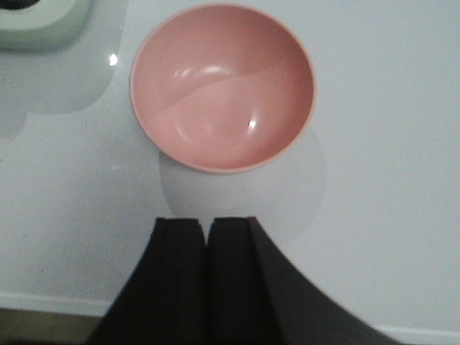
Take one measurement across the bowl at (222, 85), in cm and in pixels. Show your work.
True size ≈ 14.0 cm
Opposite edges: (130, 88), (314, 88)
Apparent size = 314 − 130 = 184 px
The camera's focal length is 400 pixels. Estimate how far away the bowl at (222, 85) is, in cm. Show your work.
Distance from the camera = focal length × true size ÷ apparent size = 400 × 14.0 ÷ 184 = 30.4 cm
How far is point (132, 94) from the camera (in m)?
0.296
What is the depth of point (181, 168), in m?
0.329
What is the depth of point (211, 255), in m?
0.094
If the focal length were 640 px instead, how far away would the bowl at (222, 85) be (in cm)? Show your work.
Distance from the camera = focal length × true size ÷ apparent size = 640 × 14.0 ÷ 184 = 48.7 cm
